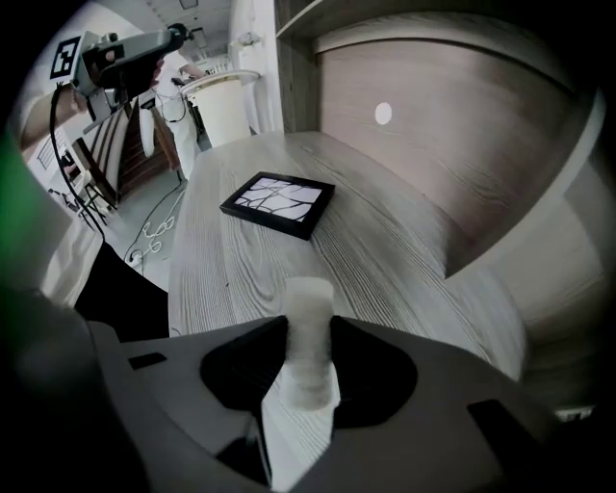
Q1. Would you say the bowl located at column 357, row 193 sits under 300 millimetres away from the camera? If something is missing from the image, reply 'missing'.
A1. missing

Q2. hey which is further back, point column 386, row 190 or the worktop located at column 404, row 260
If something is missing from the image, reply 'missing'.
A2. point column 386, row 190

